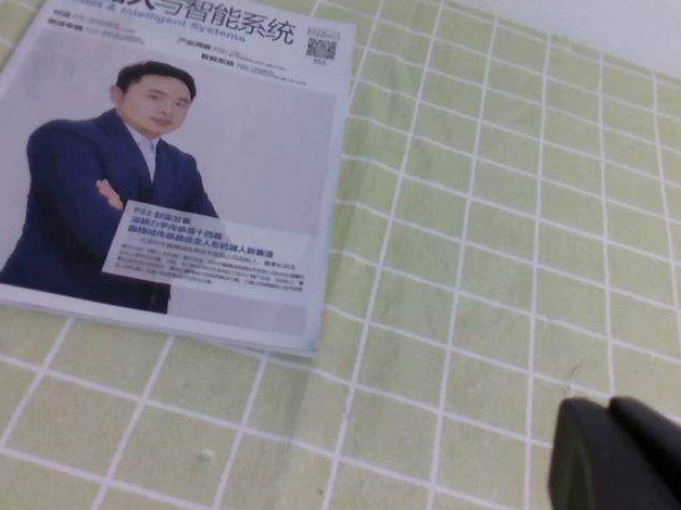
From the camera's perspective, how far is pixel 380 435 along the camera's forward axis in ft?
1.07

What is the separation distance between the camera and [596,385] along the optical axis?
1.219 feet

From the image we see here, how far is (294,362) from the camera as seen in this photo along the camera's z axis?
0.34m

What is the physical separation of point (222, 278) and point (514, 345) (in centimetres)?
16.9

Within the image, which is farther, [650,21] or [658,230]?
[650,21]

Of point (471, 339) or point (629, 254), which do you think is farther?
point (629, 254)

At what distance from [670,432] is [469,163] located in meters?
0.37

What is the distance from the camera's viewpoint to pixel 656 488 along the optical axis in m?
0.09

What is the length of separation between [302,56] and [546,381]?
0.28 meters

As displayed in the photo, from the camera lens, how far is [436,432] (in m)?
0.33

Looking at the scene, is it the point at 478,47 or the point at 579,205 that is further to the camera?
the point at 478,47

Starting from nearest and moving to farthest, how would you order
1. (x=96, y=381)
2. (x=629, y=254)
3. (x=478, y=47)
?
(x=96, y=381) < (x=629, y=254) < (x=478, y=47)

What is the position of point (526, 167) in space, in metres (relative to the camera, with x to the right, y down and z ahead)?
(0.131, -0.061, 0.467)

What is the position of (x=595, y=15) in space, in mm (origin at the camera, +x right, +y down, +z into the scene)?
(209, -197, 551)

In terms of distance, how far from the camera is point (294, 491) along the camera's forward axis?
0.987 ft

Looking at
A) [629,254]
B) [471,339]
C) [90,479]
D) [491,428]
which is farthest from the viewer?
[629,254]

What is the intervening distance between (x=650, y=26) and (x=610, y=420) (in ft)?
1.75

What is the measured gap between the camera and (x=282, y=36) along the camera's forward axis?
0.49 meters

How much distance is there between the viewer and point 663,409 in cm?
37.2

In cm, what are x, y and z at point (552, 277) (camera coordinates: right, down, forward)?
(13.2, 1.4, 41.2)

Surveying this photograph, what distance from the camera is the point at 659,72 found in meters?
0.57

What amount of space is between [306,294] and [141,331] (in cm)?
8.8

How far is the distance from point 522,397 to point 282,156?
20.4 cm
